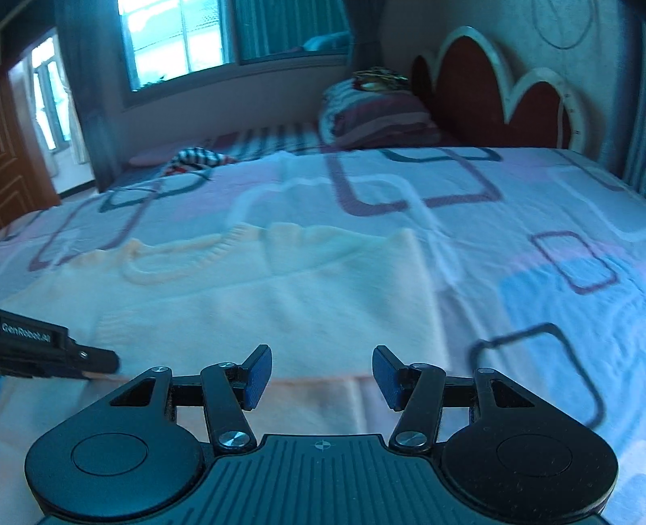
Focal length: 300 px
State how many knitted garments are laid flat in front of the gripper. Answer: There is one knitted garment.
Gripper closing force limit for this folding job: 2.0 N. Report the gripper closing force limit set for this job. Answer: The gripper closing force limit is 2.0 N.
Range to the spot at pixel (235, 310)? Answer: About 0.249 metres
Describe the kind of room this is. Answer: It is a bedroom with a large bed, a window and curtains.
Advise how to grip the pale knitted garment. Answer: Pinch an edge gently without stretching it.
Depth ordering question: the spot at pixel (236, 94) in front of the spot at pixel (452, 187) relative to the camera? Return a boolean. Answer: False
